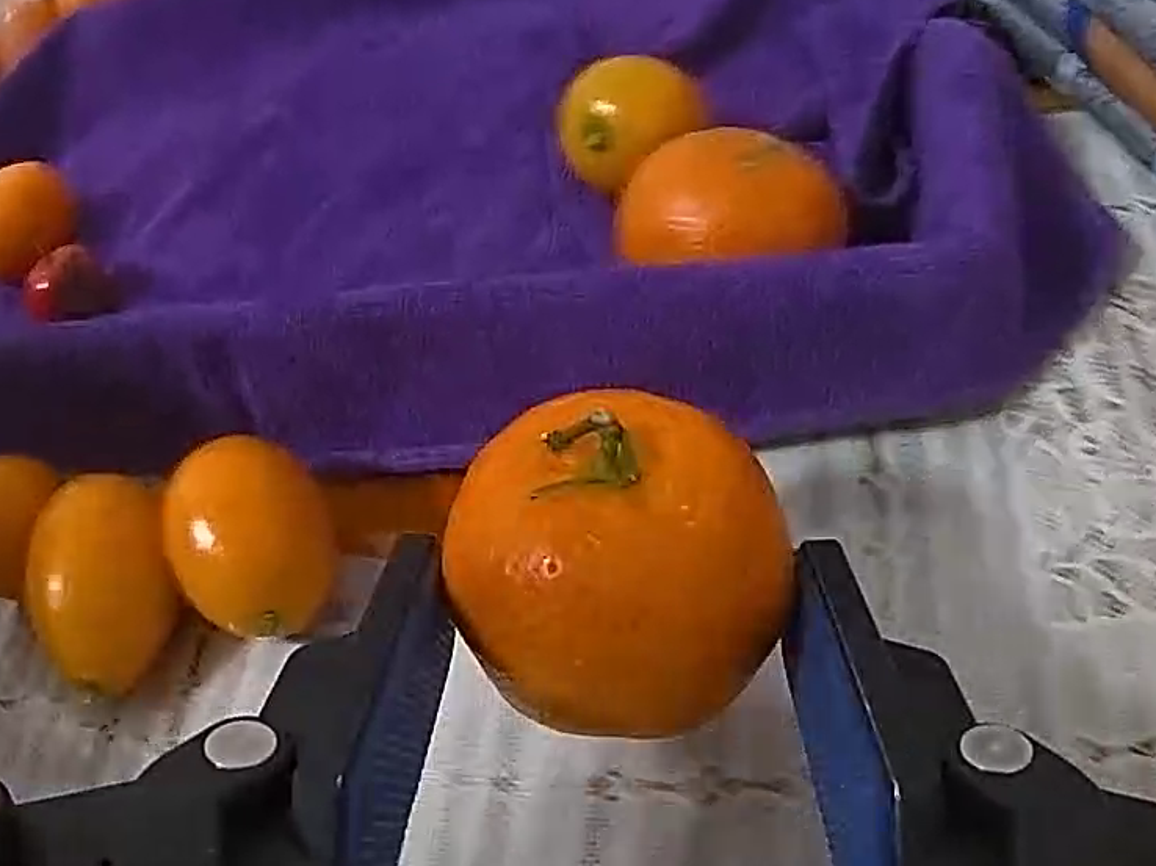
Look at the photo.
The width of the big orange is 39mm.
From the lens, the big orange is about 100mm away.
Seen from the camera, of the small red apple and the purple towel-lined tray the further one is the purple towel-lined tray.
